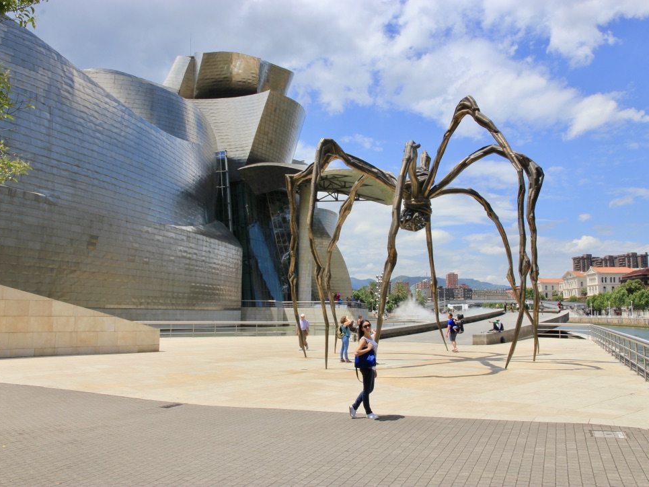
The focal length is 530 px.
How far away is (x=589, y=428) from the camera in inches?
230

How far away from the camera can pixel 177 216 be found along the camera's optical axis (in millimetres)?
36836

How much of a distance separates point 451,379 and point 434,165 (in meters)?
4.58

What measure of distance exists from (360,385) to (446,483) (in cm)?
548

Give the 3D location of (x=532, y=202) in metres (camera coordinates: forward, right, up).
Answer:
(10.04, 4.00, 0.78)

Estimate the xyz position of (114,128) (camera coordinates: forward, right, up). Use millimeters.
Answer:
(31300, -12336, 6748)

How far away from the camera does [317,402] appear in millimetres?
7851

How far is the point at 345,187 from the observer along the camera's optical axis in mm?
46909

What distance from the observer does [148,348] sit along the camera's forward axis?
59.1ft

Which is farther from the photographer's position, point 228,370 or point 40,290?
point 40,290

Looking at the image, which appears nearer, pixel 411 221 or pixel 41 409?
pixel 41 409

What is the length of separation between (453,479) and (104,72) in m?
41.4

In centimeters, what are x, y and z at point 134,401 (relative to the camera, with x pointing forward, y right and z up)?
(815, -290, -243)

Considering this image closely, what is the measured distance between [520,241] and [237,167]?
128 ft

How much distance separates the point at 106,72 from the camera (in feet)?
128

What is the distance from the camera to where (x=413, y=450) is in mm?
5105

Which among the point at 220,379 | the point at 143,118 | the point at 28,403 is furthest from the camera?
the point at 143,118

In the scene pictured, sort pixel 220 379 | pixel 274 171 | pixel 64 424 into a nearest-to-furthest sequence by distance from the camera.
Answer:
pixel 64 424, pixel 220 379, pixel 274 171

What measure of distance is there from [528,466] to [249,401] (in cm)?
470

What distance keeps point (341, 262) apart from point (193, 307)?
78.4 feet

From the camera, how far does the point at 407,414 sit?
272 inches

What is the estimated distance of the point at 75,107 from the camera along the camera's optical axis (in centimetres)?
2857

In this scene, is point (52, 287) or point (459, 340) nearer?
point (459, 340)
